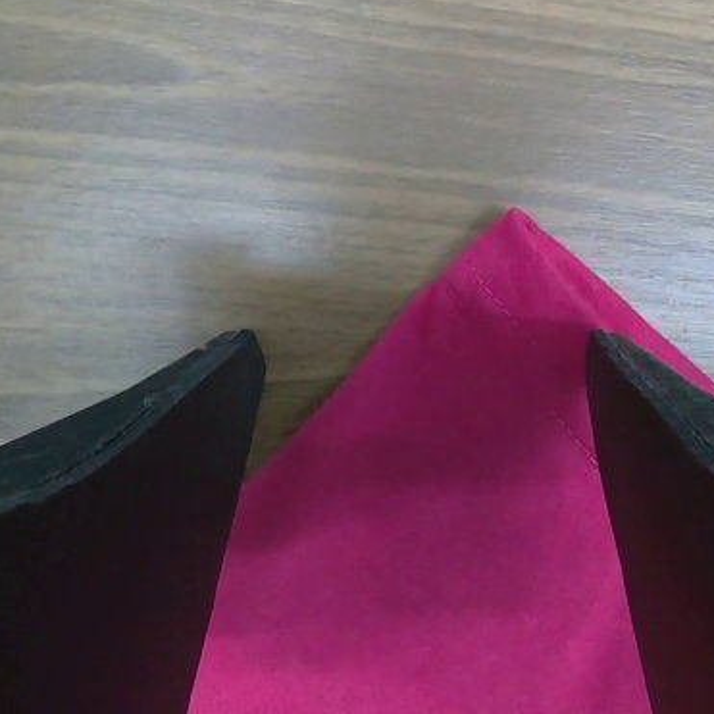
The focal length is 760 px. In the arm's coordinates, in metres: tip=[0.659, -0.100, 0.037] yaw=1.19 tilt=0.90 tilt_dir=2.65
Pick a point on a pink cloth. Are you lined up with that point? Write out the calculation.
Pink cloth: pixel (422, 559)
Spot straight below the gripper: (419, 341)
Offset right in the image: about 0.000 m
Offset up in the image: about -0.046 m
Image right, in the arm's axes = (cos(yaw), sin(yaw)) = (cos(1.19), sin(1.19)) = (0.372, 0.928)
Image up, in the arm's axes = (-sin(yaw), cos(yaw)) = (-0.928, 0.372)
Move = offset right * image right + offset up * image up = 0.000 * (0.372, 0.928) + (-0.046) * (-0.928, 0.372) = (0.043, -0.017) m
Target = tip + move = (0.659, -0.100) + (0.043, -0.017) = (0.702, -0.117) m
Distance to move = sqrt(0.043^2 + (-0.017)^2) = 0.046 m
Lined up (within 0.02 m)? 0.046 >= 0.02, so no
